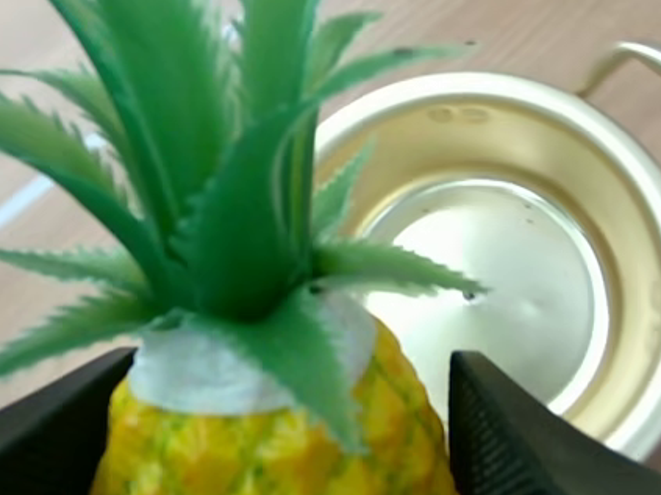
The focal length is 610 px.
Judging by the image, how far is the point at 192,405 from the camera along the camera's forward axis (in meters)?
0.087

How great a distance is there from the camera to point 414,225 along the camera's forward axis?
0.292m

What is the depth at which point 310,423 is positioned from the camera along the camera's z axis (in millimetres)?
83

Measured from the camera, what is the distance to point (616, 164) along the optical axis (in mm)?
208

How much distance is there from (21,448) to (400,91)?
193 millimetres

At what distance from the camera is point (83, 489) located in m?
0.101

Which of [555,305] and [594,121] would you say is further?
[555,305]

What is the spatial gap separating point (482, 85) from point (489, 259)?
8.7 cm

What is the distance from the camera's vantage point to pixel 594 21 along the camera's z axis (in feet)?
0.964

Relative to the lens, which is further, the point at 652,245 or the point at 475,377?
the point at 652,245

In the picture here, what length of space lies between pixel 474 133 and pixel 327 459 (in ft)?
0.650

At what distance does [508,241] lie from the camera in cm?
27.8

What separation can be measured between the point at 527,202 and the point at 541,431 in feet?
0.691

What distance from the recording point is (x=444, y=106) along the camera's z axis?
238 millimetres

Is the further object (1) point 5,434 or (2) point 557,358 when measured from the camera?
(2) point 557,358

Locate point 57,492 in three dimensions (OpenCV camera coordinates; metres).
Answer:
(-0.040, 0.036, 0.094)

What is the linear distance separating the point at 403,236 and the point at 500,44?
11.5 cm

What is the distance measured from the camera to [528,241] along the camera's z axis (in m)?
0.275

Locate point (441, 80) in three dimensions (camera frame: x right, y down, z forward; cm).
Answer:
(4.4, -6.6, 23.5)

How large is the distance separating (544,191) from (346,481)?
0.722 ft

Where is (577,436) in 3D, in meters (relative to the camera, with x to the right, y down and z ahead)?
(0.034, 0.026, 0.082)

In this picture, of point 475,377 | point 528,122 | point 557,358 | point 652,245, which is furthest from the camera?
point 557,358

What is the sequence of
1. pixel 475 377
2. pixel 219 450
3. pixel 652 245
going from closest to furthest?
pixel 219 450
pixel 475 377
pixel 652 245
